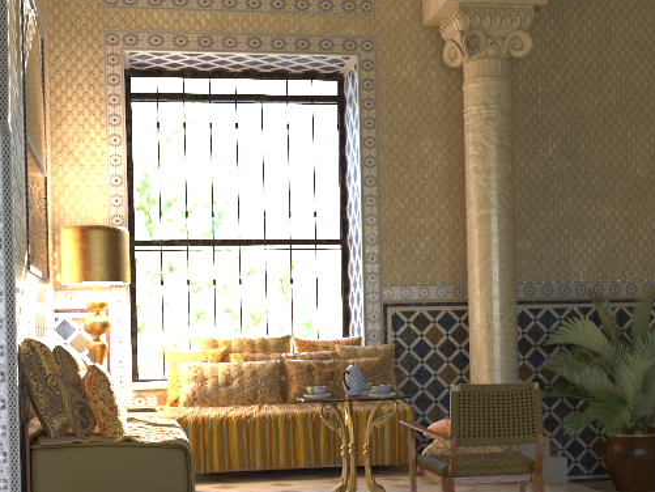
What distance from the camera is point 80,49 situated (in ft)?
45.5

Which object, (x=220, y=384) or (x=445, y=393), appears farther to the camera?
(x=445, y=393)

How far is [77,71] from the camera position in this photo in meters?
13.8

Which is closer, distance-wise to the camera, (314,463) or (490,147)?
(314,463)

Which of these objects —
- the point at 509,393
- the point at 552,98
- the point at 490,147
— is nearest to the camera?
the point at 509,393

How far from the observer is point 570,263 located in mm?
14646

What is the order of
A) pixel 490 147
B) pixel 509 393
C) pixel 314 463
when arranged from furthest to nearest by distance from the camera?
pixel 490 147
pixel 314 463
pixel 509 393

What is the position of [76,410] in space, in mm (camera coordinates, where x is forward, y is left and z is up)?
(9194, 2000, -1309)

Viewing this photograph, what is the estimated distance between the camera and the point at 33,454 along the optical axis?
8939mm

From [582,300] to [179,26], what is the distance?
19.7 feet

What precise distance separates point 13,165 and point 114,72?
496 cm

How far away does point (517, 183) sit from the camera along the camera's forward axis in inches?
575

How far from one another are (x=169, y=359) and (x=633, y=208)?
6.20m

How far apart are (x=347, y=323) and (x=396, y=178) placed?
2.06 m

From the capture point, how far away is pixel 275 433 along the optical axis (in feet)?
41.0

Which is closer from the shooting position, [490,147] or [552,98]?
[490,147]

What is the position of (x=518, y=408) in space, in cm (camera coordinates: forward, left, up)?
(773, -129, -110)

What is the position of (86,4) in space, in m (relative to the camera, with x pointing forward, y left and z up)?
(13.91, 2.81, 2.80)

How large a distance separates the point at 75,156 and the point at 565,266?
6.16 m

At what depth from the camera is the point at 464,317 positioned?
14.4 metres

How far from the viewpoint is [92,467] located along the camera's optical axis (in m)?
8.98

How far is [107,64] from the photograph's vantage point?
1389 centimetres

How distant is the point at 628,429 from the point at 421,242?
3366 mm
